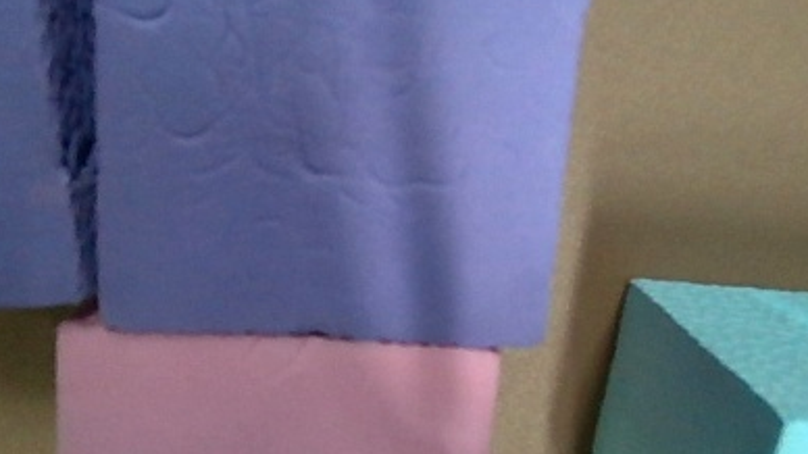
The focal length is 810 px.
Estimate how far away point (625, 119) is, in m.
0.158
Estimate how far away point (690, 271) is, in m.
0.167
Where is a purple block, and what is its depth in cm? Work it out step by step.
Pixel: (338, 53)
Endpoints: (97, 87), (569, 110)
Size in the image = sqrt((569 - 97)**2 + (110 - 87)**2) = 473 px
Real size ~ 5.7 cm
Distance from the camera = focal length * real size / size in the image = 810 * 5.7 / 473 = 9.8 cm
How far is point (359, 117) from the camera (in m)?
0.098
